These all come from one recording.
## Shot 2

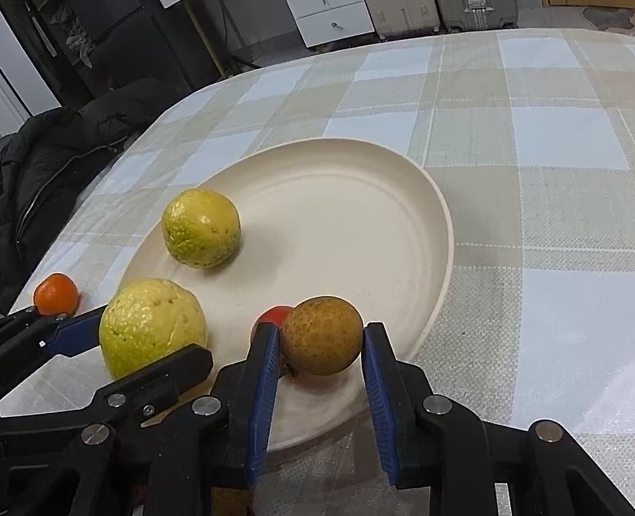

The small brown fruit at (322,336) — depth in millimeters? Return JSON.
{"value_mm": 121}
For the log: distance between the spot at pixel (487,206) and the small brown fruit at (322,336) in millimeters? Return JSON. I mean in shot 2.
{"value_mm": 134}
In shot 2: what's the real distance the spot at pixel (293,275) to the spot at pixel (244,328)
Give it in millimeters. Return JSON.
{"value_mm": 40}
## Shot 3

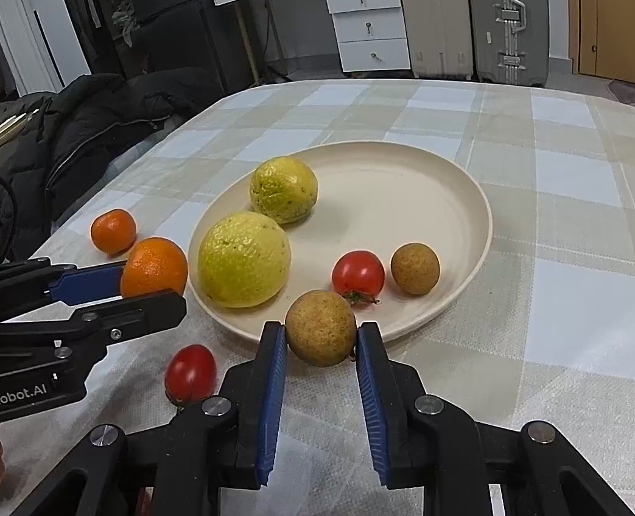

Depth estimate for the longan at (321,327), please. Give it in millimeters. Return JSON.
{"value_mm": 126}
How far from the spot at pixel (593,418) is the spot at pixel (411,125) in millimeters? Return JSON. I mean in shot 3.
{"value_mm": 340}
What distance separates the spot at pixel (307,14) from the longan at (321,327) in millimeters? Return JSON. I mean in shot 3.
{"value_mm": 2823}
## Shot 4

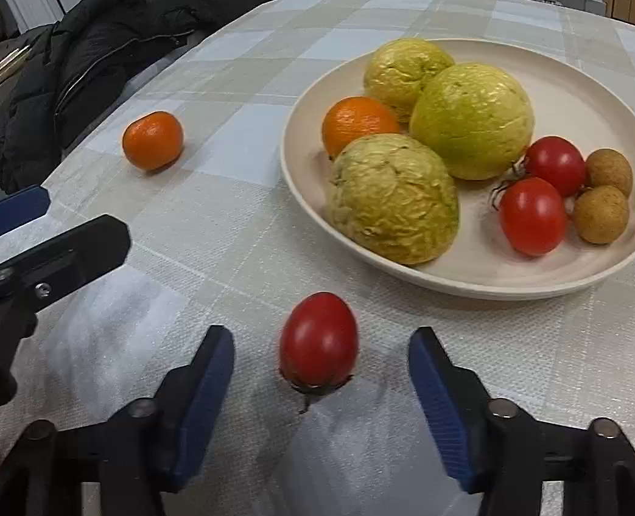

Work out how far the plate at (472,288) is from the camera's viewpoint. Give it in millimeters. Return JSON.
{"value_mm": 114}
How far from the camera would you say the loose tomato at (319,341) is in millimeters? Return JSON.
{"value_mm": 120}
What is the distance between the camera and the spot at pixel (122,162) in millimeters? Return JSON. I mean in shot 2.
{"value_mm": 459}
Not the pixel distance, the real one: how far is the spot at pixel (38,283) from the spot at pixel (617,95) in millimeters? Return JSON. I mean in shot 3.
{"value_mm": 2789}
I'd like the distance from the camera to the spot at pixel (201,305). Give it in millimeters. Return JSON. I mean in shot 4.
{"value_mm": 167}
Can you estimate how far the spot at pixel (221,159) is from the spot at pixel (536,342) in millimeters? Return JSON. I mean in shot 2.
{"value_mm": 306}
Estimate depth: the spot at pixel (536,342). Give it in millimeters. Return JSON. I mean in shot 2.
{"value_mm": 140}
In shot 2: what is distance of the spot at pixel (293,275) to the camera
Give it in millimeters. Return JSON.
{"value_mm": 210}
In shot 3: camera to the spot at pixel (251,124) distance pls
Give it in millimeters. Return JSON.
{"value_mm": 467}
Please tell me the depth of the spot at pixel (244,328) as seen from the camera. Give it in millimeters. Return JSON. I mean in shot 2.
{"value_mm": 197}
